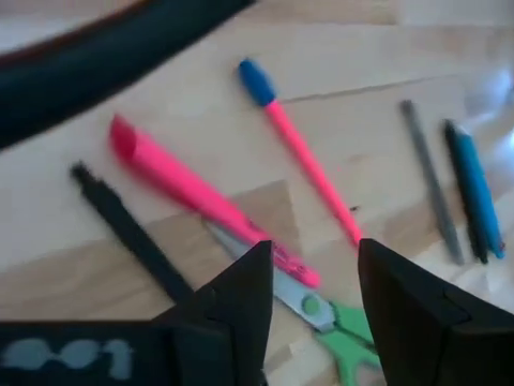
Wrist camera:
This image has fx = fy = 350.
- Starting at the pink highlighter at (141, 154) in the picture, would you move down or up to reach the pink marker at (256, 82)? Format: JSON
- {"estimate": "up"}
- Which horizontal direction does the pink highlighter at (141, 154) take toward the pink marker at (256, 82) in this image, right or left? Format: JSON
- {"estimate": "right"}
